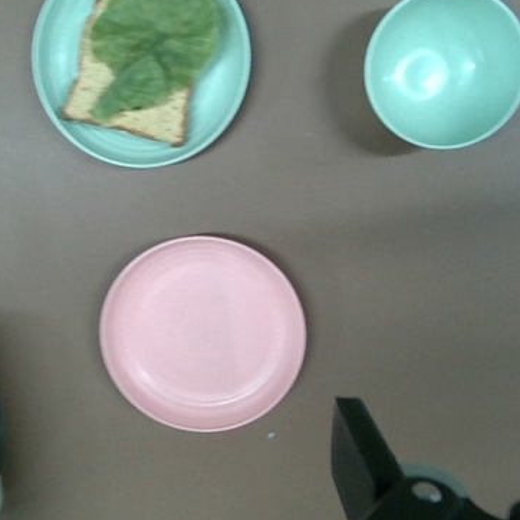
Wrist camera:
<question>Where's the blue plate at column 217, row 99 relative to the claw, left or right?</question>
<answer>From what I can see, right.</answer>
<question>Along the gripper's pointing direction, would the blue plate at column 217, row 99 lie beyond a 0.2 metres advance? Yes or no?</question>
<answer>Yes</answer>
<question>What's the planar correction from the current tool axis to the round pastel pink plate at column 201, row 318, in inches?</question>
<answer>It's 0.3 inches right and 2.9 inches down in the gripper's frame.</answer>
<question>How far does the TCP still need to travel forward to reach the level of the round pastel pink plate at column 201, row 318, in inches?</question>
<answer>The round pastel pink plate at column 201, row 318: 15.4 inches.</answer>
